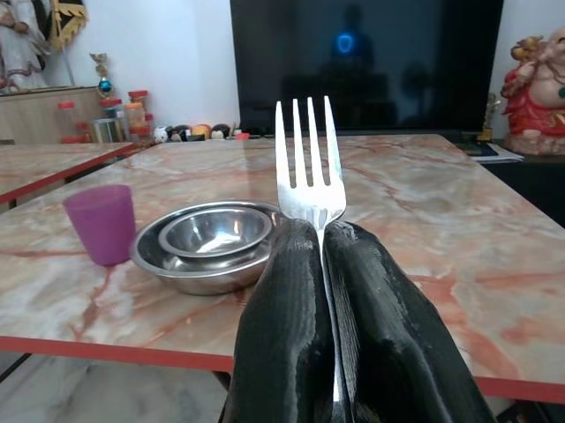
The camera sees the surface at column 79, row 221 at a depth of 37.1cm.
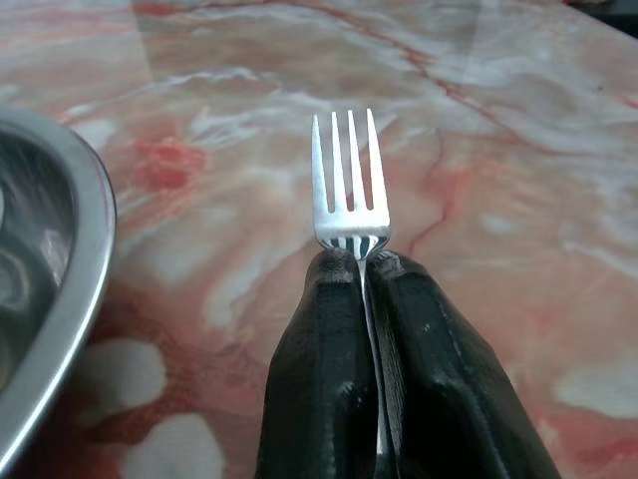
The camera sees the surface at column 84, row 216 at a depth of 8.8cm.
